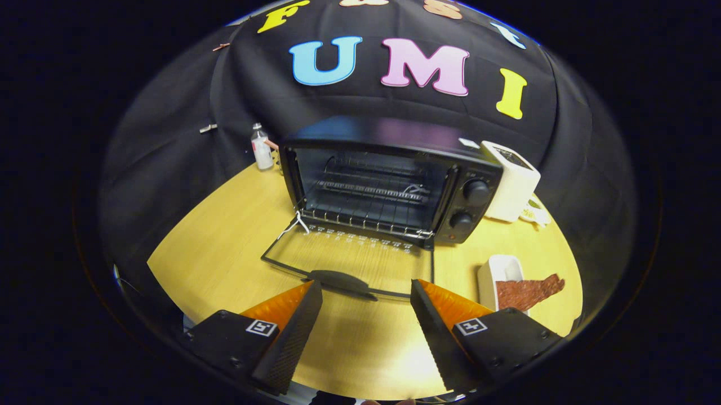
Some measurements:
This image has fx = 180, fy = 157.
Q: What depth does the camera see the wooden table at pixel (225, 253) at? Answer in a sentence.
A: The depth is 28.5 cm.
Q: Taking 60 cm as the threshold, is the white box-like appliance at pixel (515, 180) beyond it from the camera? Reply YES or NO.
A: NO
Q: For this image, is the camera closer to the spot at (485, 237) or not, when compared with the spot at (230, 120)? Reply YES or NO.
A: YES
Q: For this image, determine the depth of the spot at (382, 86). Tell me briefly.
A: Maybe 57.8 cm.
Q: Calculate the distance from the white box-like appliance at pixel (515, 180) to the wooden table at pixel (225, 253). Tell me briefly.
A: Estimated: 63.4 cm.
